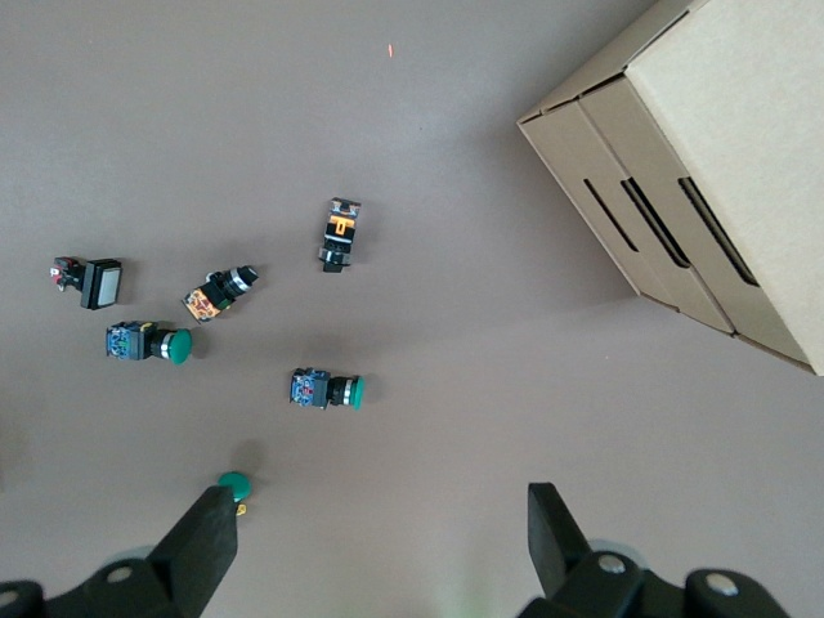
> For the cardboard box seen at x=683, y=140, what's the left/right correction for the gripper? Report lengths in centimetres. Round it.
17 centimeters to the right
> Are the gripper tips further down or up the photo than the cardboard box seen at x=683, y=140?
down
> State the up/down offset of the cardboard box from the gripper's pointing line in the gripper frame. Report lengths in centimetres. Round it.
14 centimeters up
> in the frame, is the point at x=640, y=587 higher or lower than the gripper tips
lower
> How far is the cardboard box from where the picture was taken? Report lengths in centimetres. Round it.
29 centimeters
